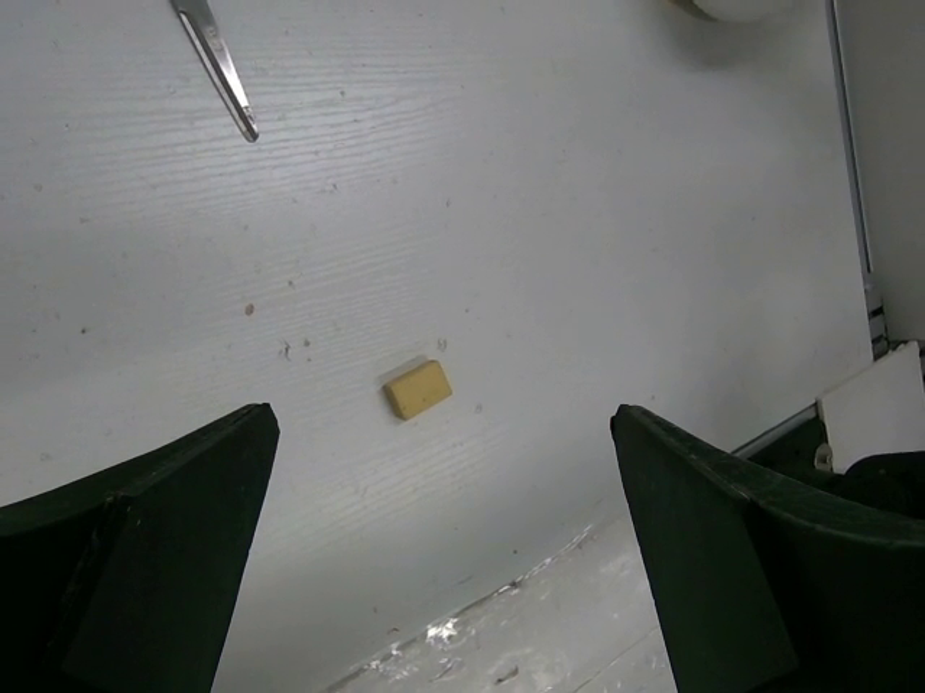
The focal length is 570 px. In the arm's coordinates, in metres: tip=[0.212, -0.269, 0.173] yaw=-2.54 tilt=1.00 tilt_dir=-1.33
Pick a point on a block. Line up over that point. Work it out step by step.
Block: at (419, 389)
Going straight down, the gripper lands at: (302, 392)
Gap right in the picture ≈ 0.062 m
Gap up in the picture ≈ 0.000 m
Picture right, in the arm's axes = (cos(yaw), sin(yaw)) = (cos(-2.54), sin(-2.54)) = (-0.824, -0.566)
Picture up, in the arm's axes = (-sin(yaw), cos(yaw)) = (0.566, -0.824)
Move = gap right × picture right + gap up × picture up = 0.062 × (-0.824, -0.566) + 0.000 × (0.566, -0.824) = (-0.051, -0.035) m
New position = tip + move = (0.212, -0.269) + (-0.051, -0.035) = (0.161, -0.304) m
Distance to move = √((-0.051)² + (-0.035)²) = 0.062 m
Lined up before moving (within 0.02 m)? 0.062 ≥ 0.02, so no
